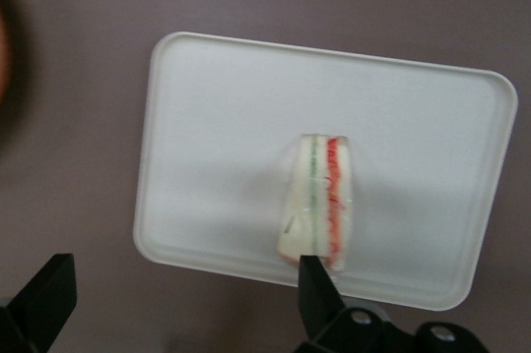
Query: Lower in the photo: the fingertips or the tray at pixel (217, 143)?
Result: The fingertips
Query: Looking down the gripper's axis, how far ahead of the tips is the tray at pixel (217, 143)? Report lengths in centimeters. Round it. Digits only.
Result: 27
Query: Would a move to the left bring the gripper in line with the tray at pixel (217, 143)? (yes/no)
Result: No
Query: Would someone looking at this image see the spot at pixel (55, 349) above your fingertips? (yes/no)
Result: No
